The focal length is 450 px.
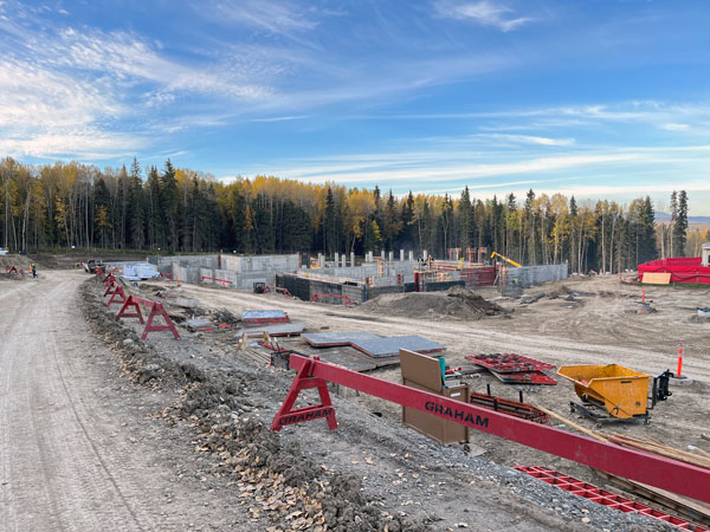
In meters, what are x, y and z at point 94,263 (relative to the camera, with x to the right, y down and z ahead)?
(-22.63, -0.26, 38.62)

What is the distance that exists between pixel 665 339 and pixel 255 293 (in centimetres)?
2360

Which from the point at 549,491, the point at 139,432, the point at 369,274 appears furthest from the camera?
the point at 369,274

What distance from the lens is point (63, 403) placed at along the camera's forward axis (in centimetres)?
682

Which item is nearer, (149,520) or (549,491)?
(149,520)

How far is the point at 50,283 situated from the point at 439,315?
24404mm

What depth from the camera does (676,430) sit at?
850cm

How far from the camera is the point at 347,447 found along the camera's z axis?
5277 mm

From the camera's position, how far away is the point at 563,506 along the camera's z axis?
4270 millimetres

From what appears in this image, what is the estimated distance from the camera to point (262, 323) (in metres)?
19.0

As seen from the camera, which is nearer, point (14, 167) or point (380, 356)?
point (380, 356)

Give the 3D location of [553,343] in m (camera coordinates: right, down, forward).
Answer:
(7.22, 2.82, 16.22)

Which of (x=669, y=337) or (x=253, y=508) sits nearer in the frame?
(x=253, y=508)

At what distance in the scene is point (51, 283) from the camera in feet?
93.0

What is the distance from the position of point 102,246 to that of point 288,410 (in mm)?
63825

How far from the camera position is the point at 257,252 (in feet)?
217

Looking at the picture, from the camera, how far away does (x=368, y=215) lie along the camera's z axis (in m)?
76.9

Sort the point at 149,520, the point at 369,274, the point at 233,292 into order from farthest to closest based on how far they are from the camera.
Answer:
the point at 369,274 > the point at 233,292 > the point at 149,520

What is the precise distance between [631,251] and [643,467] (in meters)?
77.8

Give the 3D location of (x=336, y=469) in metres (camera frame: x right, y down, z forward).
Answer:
(-0.19, 2.14, 4.66)

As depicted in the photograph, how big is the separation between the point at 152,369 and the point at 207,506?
4.58 m

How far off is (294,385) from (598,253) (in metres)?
79.5

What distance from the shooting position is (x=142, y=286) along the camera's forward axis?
1262 inches
